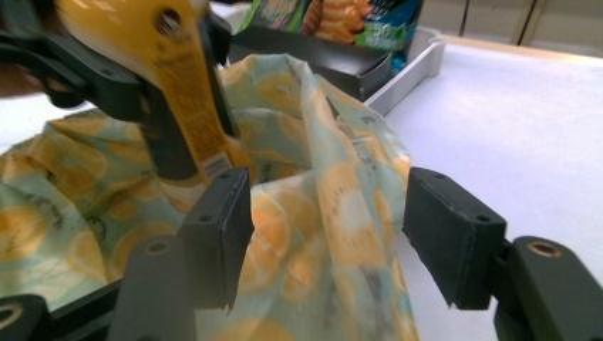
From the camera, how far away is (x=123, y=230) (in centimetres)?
23.0

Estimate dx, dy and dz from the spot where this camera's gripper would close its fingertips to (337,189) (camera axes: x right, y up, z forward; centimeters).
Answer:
(0.6, -0.1, 1.2)

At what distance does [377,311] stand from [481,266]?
0.04m

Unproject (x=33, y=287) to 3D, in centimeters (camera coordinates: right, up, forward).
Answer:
(-12.4, -5.4, 14.2)

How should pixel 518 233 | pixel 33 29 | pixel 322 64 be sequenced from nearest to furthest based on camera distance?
1. pixel 33 29
2. pixel 518 233
3. pixel 322 64

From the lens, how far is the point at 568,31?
1.17 meters

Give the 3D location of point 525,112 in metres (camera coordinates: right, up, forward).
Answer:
(0.202, 0.052, 0.276)

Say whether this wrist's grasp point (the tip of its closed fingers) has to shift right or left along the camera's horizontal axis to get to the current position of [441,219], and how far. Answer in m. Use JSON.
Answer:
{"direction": "right", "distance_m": 0.028}

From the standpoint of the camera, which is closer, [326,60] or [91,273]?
[91,273]

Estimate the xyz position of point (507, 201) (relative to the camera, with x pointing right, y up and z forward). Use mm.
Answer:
(145, -22, 216)

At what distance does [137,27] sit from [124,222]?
0.16 metres

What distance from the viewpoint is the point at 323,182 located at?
127 mm

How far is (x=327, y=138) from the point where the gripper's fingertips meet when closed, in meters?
0.02

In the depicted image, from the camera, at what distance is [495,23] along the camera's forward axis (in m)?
1.25

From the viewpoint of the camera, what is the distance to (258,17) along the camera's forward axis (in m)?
0.39

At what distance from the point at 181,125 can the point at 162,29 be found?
0.04 meters

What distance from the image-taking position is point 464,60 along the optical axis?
351mm

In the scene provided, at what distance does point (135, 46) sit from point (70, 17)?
25 mm

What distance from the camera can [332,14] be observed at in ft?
1.05

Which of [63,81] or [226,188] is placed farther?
[63,81]

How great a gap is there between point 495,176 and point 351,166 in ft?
0.53

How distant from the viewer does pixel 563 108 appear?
0.27 metres

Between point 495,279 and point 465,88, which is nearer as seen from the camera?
point 495,279

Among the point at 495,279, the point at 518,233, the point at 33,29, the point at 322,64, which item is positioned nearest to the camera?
the point at 495,279

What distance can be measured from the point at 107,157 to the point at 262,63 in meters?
0.13

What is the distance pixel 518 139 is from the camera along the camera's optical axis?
255 millimetres

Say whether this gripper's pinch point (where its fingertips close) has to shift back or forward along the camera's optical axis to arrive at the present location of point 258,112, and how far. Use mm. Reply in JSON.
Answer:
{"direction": "forward", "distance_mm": 89}
